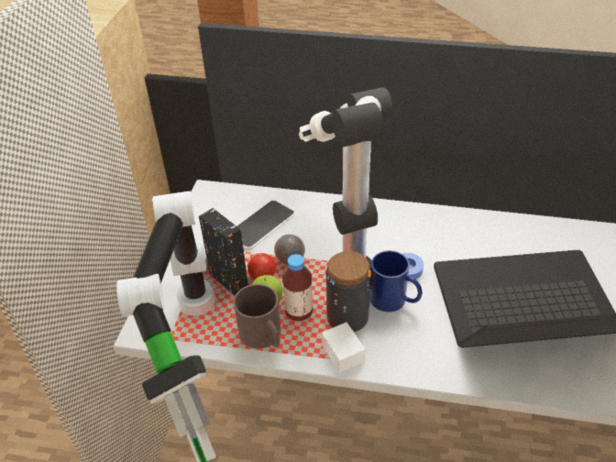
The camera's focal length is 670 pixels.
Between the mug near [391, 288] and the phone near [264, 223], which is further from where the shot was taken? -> the phone
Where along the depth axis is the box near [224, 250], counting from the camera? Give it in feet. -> 4.3 feet
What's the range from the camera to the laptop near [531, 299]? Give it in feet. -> 4.4 feet
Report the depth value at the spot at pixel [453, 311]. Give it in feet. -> 4.3 feet
